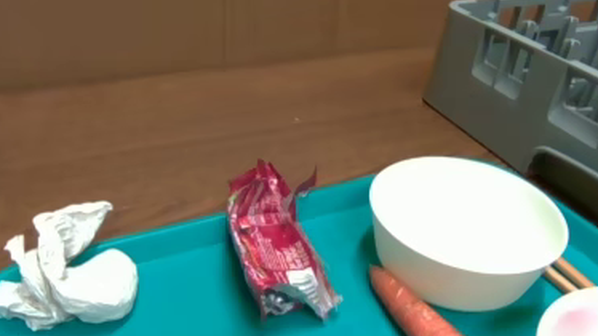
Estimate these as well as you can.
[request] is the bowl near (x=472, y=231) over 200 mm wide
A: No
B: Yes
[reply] A
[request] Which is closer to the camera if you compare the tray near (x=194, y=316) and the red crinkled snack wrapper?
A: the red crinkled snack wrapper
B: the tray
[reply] B
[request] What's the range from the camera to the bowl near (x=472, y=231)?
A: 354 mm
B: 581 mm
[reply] A
